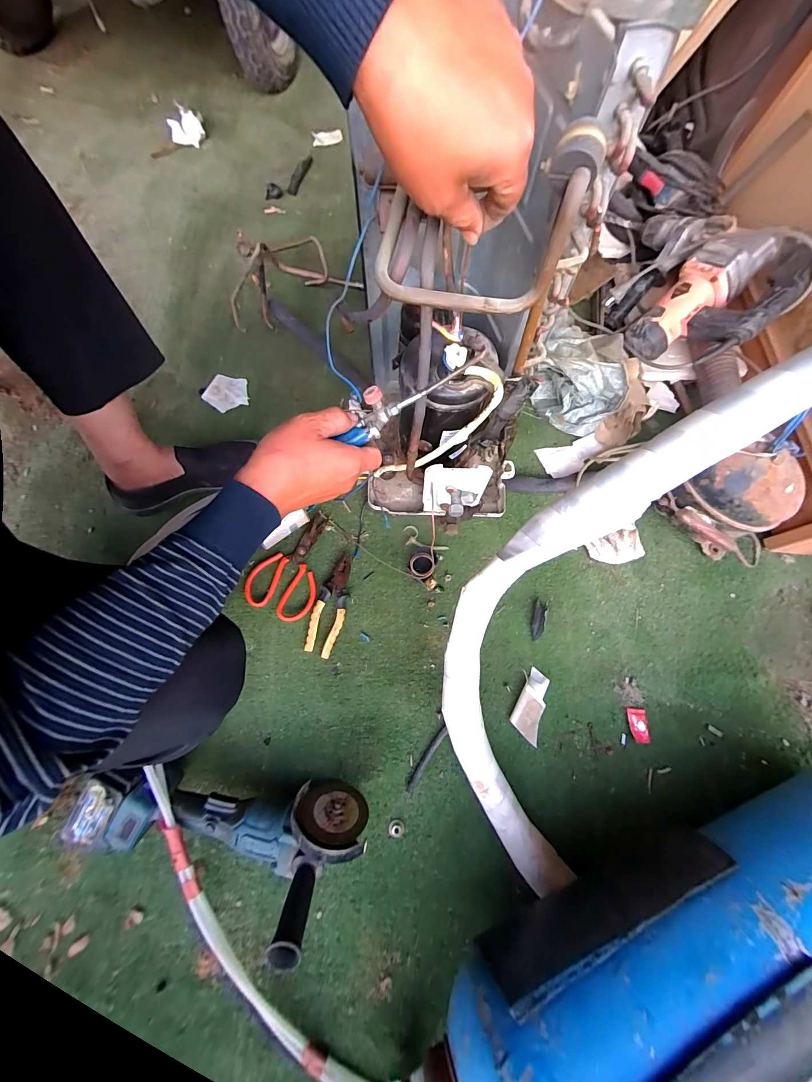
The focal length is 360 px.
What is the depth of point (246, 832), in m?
0.37
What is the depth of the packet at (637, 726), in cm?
57.4
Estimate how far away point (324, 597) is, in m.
0.59
